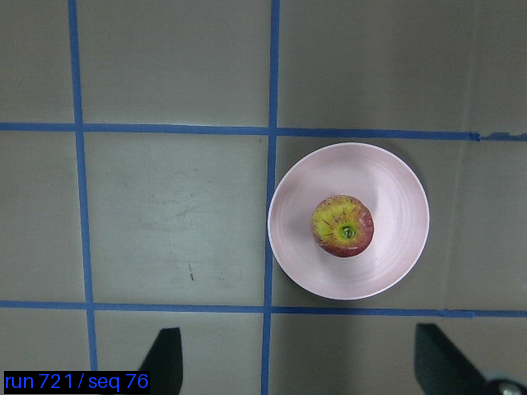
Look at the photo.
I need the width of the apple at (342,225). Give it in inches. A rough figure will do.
3 in
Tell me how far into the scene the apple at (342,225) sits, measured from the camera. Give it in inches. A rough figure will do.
17 in
